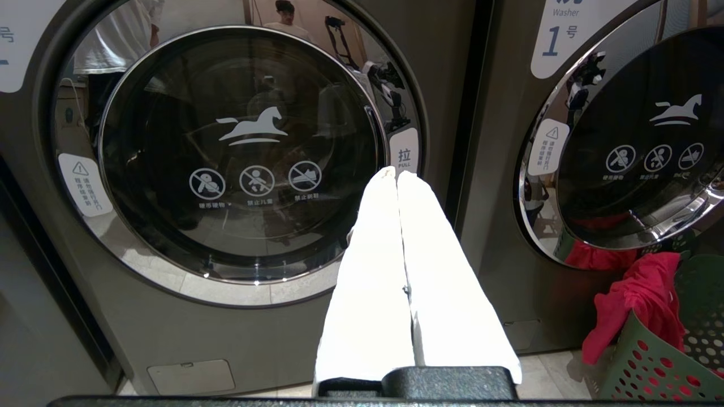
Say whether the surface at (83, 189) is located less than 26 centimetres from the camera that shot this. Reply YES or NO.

NO

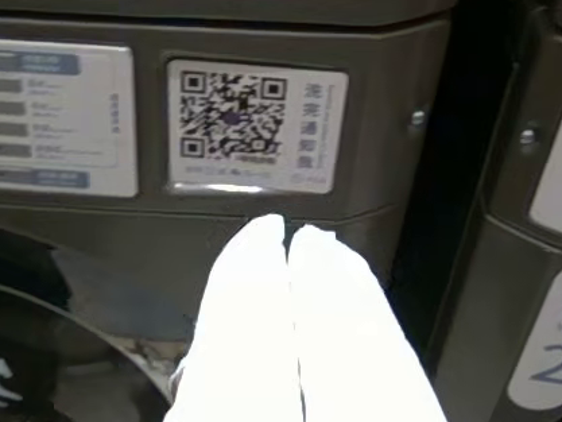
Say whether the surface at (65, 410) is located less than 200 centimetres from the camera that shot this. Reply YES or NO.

YES

